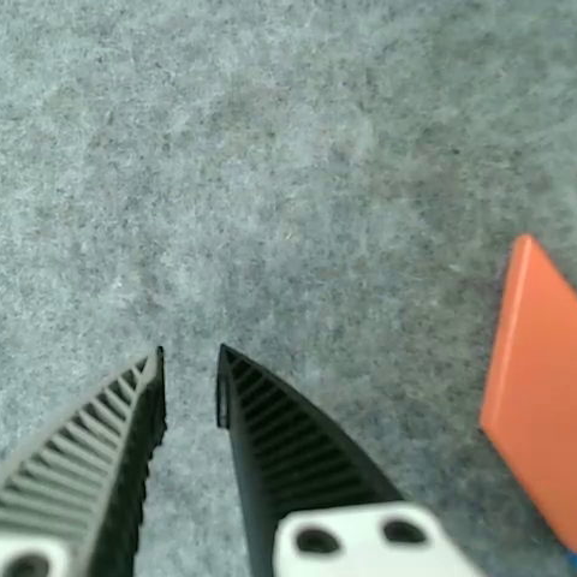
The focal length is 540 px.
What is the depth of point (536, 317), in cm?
13.0
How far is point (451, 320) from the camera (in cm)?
14.4
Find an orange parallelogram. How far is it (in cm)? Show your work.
Location: (548, 421)
Opposite edges: (543, 250), (543, 517)
Apparent size = 517 - 250 = 267 px
Real size ~ 6.4 cm
Depth = focal length * real size / apparent size = 540 * 6.4 / 267 = 12.9 cm
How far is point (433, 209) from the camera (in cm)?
14.7
